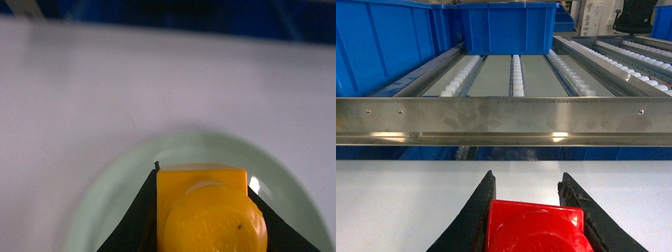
The roller conveyor at (514, 73) sits 59cm from the camera.
The red block at (535, 230) sits 6cm from the camera.
The spot at pixel (449, 200) sits 39cm from the camera.
The spot at pixel (470, 58) sits 79cm from the camera.
The spot at pixel (635, 229) sits 35cm from the camera.
The spot at pixel (608, 201) sits 39cm from the camera.
The spot at pixel (519, 54) sits 80cm from the camera.
In the real scene, the spot at pixel (470, 58) and the roller conveyor at (514, 73) are separated by 27cm, point to point.
